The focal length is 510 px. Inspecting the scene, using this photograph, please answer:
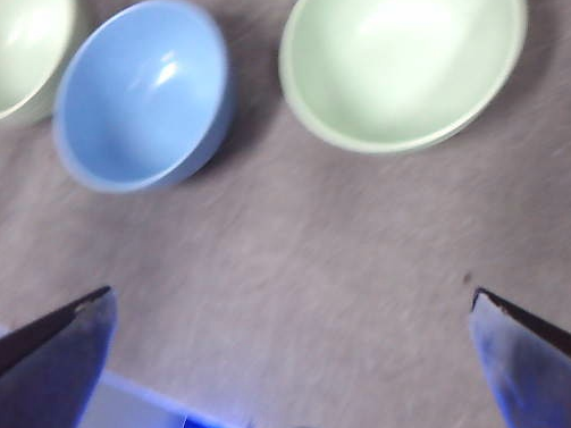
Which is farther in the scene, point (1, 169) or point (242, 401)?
point (1, 169)

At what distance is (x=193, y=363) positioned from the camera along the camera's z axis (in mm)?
352

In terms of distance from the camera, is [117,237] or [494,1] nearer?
[494,1]

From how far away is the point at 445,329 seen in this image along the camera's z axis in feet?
0.980

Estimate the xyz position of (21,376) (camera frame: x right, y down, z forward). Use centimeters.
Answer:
(-4.5, 2.8, 8.9)

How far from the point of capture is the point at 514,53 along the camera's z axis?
0.263 meters

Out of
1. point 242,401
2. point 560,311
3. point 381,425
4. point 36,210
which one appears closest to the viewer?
point 560,311

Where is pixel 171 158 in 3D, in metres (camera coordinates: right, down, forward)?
(-0.086, -0.042, 0.390)

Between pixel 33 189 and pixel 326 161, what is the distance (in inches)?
10.15

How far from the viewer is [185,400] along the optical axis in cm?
34.9

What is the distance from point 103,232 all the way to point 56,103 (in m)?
0.113

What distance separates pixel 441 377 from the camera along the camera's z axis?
29.5 cm

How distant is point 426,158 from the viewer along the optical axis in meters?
0.325

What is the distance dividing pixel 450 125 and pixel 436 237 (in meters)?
0.074

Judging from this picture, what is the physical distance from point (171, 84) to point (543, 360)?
0.359 metres

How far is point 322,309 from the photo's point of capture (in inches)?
12.90

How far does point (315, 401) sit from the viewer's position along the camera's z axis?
0.317 metres

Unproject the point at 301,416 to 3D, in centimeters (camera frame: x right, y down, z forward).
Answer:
(1.0, 12.4, 31.9)

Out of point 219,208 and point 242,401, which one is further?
point 219,208

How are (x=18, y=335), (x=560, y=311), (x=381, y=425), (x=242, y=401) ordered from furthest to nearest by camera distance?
(x=242, y=401) → (x=381, y=425) → (x=560, y=311) → (x=18, y=335)

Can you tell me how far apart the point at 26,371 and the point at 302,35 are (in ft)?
0.920

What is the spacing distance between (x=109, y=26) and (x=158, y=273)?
185 mm

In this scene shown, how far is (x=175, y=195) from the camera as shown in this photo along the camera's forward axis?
38.8 cm
